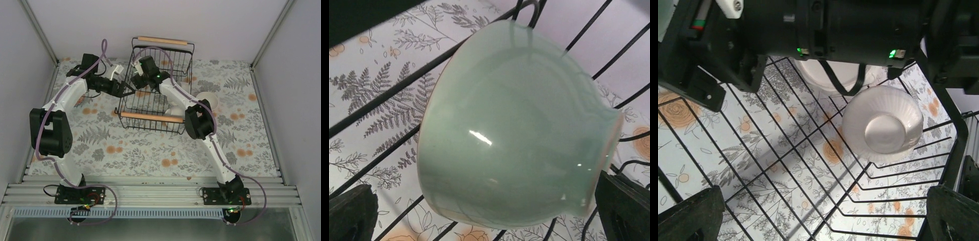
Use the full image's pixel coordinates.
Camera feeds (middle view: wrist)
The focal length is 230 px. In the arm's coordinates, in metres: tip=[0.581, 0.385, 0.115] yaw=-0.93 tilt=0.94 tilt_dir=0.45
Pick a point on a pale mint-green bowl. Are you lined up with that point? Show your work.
Pale mint-green bowl: at (515, 129)
Going straight down, the gripper lands at: (485, 196)
Error right in the image ≈ 0.007 m
Error up in the image ≈ 0.022 m
Image right, in the arm's axes = (cos(yaw), sin(yaw)) = (cos(-0.93), sin(-0.93)) = (0.598, -0.802)
Image up, in the arm's axes = (-sin(yaw), cos(yaw)) = (0.802, 0.598)
Move = error right · image right + error up · image up = 0.007 · (0.598, -0.802) + 0.022 · (0.802, 0.598) = (0.022, 0.008) m
Goal = tip + move = (0.581, 0.385) + (0.022, 0.008) = (0.603, 0.393) m
Distance to move = √(0.022² + 0.008²) = 0.023 m
Lined up (within 0.02 m)? 0.023 ≥ 0.02, so no
